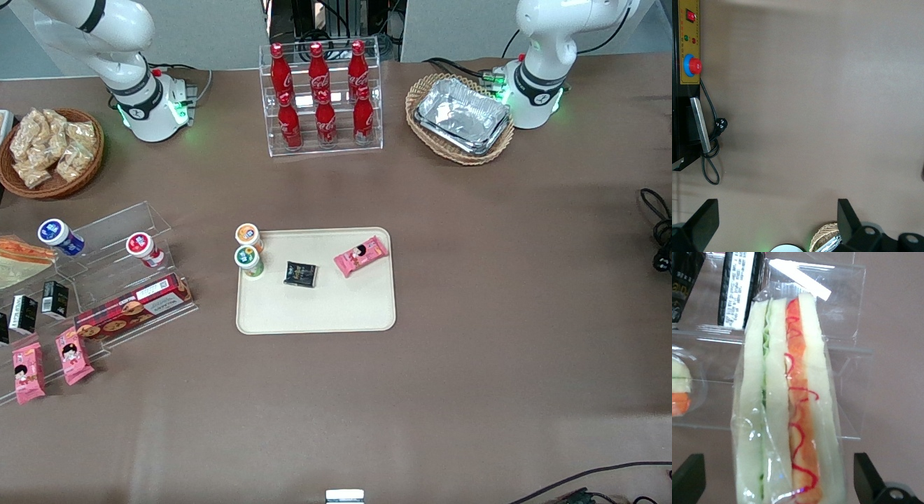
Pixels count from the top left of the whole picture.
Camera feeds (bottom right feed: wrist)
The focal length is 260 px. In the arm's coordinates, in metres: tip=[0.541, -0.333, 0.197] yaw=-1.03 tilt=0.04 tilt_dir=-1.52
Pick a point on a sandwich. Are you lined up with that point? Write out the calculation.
Sandwich: pixel (785, 427)
Going straight down, the gripper lands at: (781, 455)
Offset right in the picture ≈ 0.003 m
Offset up in the picture ≈ 0.027 m
Picture right, in the arm's axes = (cos(yaw), sin(yaw)) = (cos(-1.03), sin(-1.03)) = (0.515, -0.857)
Picture up, in the arm's axes = (-sin(yaw), cos(yaw)) = (0.857, 0.515)
Move = offset right × picture right + offset up × picture up = 0.003 × (0.515, -0.857) + 0.027 × (0.857, 0.515) = (0.025, 0.011) m
Target = tip + move = (0.541, -0.333) + (0.025, 0.011) = (0.566, -0.322) m
Length of the move = √(0.025² + 0.011²) = 0.027 m
Lined up (within 0.02 m)? 0.027 ≥ 0.02, so no
